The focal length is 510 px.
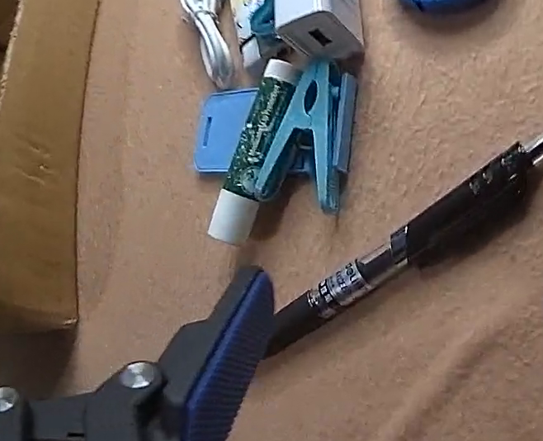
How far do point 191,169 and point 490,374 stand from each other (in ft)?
0.501

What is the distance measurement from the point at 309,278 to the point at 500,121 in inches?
3.42

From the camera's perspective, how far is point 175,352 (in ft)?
0.305

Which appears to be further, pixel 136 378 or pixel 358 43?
pixel 358 43

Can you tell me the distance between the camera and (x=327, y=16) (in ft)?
0.535

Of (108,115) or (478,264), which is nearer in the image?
(478,264)

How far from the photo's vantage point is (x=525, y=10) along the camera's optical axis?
0.486 ft

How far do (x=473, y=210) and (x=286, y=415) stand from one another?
10.2cm

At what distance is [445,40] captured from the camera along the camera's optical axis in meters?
0.166

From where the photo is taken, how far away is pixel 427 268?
15.8cm

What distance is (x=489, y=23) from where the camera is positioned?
0.511 feet

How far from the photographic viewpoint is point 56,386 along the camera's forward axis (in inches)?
11.04

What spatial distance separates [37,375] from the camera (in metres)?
0.296

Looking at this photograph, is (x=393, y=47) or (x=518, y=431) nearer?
(x=518, y=431)

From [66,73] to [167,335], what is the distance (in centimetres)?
17.1

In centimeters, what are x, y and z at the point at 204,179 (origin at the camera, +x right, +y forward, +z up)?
(-3.0, 22.5, 1.7)

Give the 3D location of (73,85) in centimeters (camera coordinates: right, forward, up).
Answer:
(-12.8, 29.5, 7.7)
